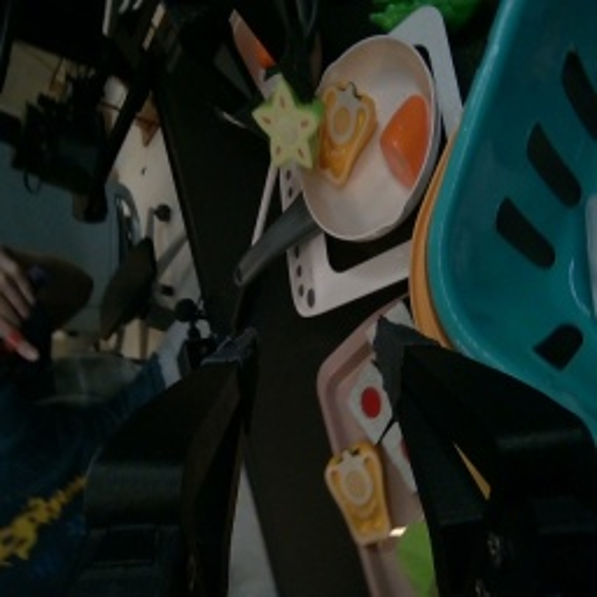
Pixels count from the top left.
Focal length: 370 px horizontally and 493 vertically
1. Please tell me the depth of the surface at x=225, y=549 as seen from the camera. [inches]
4 inches
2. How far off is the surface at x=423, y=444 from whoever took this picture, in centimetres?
11 centimetres
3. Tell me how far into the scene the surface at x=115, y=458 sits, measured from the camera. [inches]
3 inches
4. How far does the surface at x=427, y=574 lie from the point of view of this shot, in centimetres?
28 centimetres
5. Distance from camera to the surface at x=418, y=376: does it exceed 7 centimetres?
Yes
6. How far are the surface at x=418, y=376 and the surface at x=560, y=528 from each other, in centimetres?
4 centimetres
